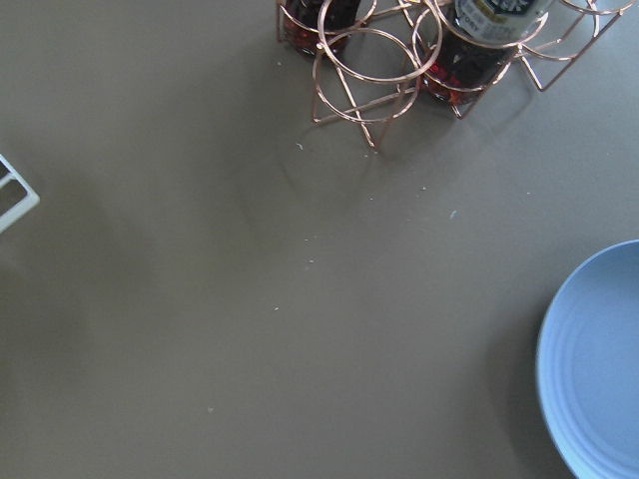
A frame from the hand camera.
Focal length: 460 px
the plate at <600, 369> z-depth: 0.378 m
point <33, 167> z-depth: 0.391 m
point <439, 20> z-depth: 0.359 m
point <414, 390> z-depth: 0.370 m
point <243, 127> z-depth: 0.412 m
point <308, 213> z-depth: 0.398 m
